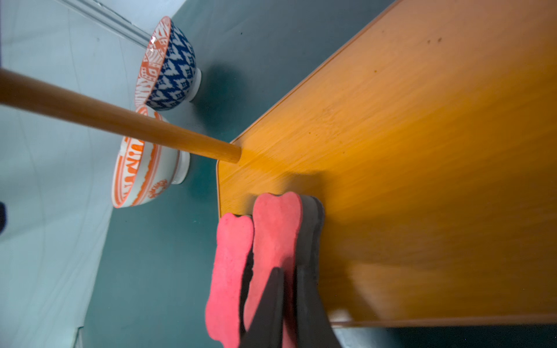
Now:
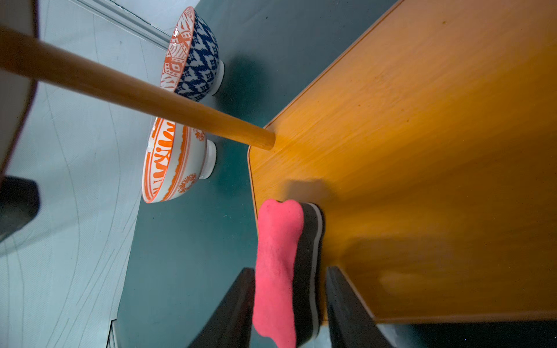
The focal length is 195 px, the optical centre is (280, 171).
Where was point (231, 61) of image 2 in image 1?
[208, 70]
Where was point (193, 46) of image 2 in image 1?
[168, 56]
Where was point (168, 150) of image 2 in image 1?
[141, 154]
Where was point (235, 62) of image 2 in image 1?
[212, 72]
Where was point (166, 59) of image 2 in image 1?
[143, 64]
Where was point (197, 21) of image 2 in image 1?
[172, 32]
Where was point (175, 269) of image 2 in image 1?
[146, 273]
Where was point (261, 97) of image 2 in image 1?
[233, 109]
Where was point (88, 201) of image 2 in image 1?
[56, 202]
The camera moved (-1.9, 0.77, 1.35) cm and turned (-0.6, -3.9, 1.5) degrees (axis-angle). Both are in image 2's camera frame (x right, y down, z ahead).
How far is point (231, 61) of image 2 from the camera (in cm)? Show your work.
Same point in image 1: (208, 70)
Lens distortion: small, but non-square pixels can throw off triangulation
Estimated depth ~ 27.0 cm
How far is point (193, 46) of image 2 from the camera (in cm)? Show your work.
Same point in image 1: (168, 56)
Lens distortion: small, but non-square pixels can throw off triangulation
Estimated depth ~ 21.3 cm
